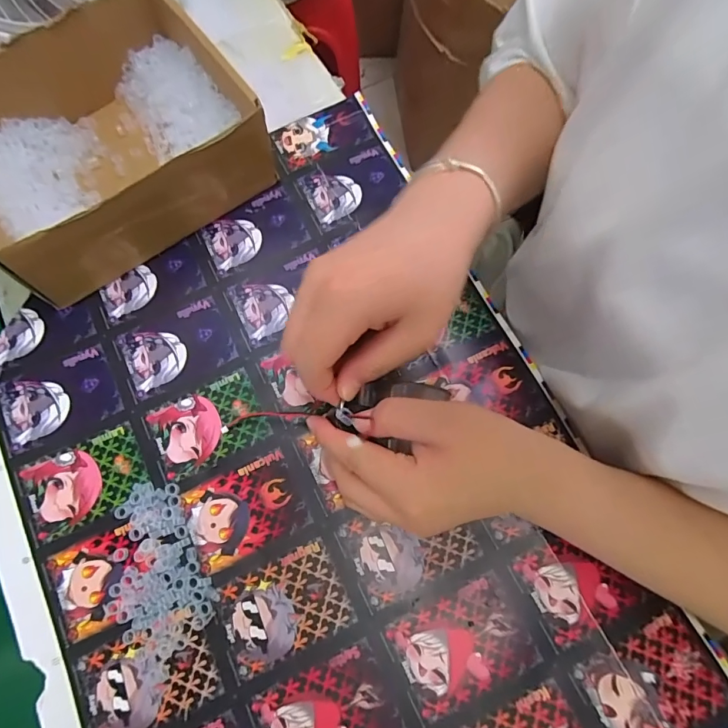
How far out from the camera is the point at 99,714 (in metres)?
0.229

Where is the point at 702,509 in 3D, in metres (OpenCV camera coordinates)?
(0.174, 0.078, 0.232)

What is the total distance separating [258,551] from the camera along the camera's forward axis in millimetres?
267

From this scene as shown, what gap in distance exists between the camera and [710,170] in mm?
195

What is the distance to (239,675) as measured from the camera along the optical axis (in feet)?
0.796

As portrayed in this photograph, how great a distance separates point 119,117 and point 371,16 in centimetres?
114.1

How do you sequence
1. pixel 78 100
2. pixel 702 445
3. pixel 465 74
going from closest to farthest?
1. pixel 702 445
2. pixel 78 100
3. pixel 465 74

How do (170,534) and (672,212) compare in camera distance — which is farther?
(170,534)

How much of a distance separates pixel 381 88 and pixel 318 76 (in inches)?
48.93

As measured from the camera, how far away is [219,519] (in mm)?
272

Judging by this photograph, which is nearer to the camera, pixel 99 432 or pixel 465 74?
pixel 99 432

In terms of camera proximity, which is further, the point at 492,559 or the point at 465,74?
the point at 465,74

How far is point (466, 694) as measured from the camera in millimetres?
246

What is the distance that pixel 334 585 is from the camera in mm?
264

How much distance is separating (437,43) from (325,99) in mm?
735

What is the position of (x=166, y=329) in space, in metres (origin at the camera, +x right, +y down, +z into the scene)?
(-0.156, -0.025, 0.316)

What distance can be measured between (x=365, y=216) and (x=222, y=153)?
4.61 inches

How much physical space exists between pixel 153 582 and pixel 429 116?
115.2 cm

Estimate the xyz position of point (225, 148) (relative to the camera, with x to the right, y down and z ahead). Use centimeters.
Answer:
(-10.1, -15.0, 30.1)

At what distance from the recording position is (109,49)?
1.146 ft

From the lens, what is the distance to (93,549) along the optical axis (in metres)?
0.260

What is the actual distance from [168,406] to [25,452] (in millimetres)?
102

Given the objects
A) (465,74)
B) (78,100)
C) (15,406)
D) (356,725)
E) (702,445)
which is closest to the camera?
(702,445)
